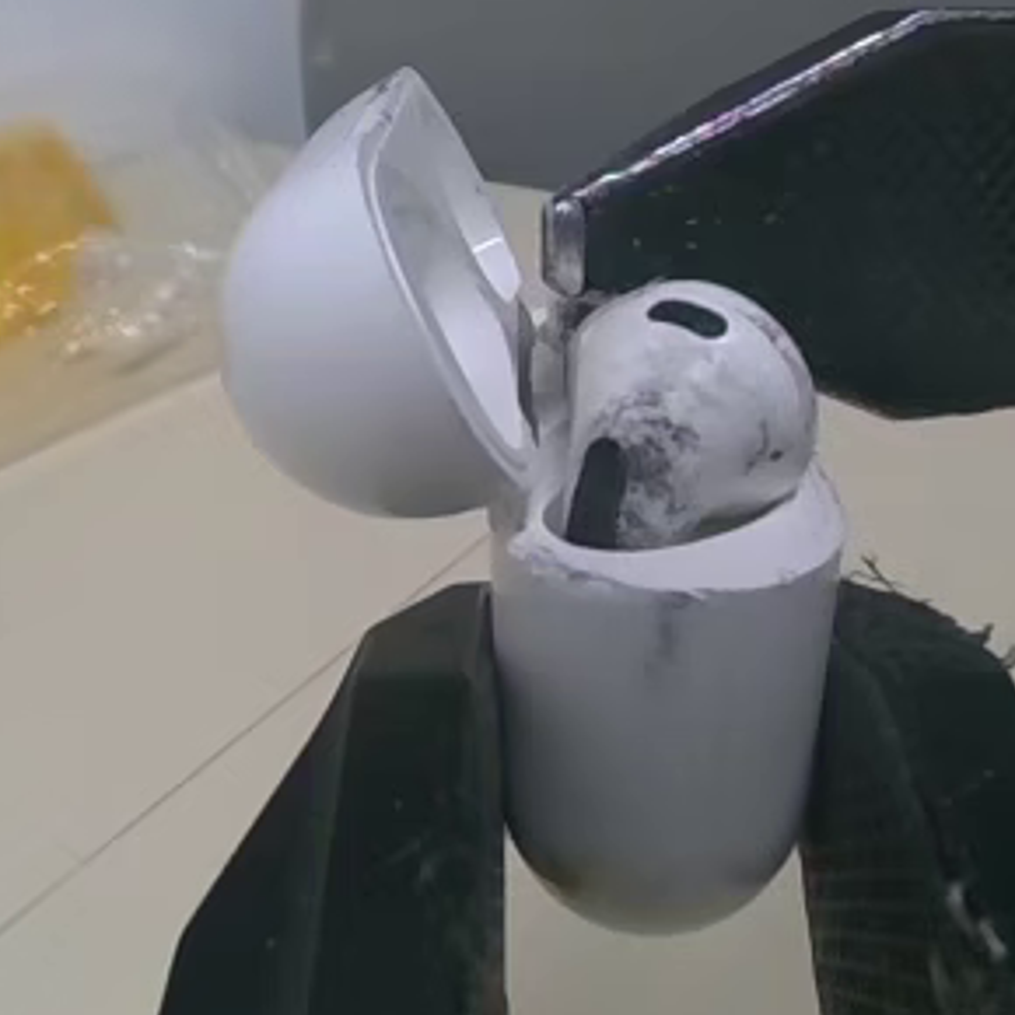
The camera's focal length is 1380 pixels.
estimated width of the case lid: 1.8 cm
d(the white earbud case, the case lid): 2.7 cm
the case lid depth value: 7.0 cm
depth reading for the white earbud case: 7.3 cm
